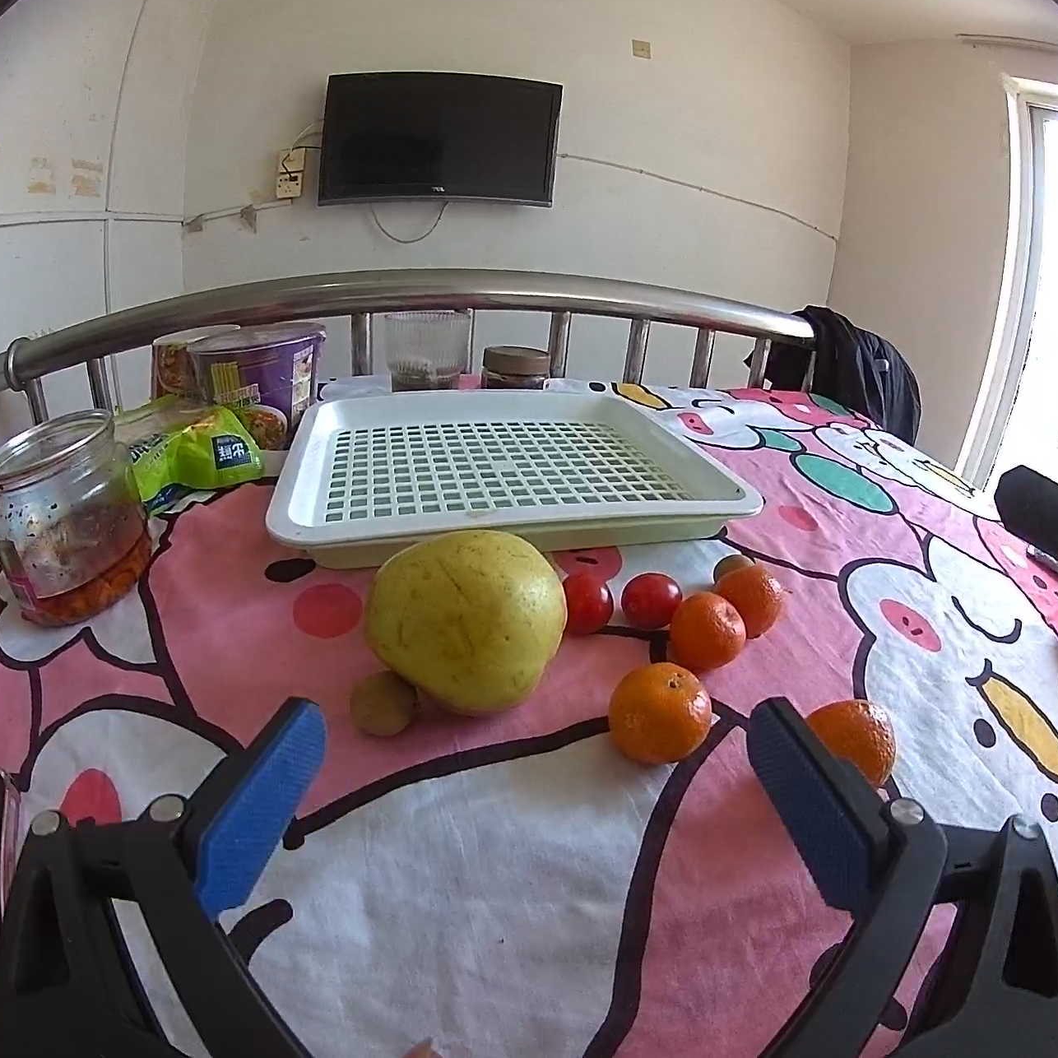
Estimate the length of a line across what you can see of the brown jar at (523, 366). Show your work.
Real size ≈ 6.6 cm
Endpoints: (483, 366), (548, 366)
Apparent size = 548 − 483 = 65 px
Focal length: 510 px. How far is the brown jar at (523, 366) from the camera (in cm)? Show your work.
Distance from the camera = focal length × real size / apparent size = 510 × 6.6 / 65 = 51.8 cm
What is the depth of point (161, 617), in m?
0.216
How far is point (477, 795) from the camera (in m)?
0.167
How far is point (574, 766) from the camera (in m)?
0.184
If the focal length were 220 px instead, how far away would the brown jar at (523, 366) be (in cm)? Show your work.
Distance from the camera = focal length × real size / apparent size = 220 × 6.6 / 65 = 22.3 cm
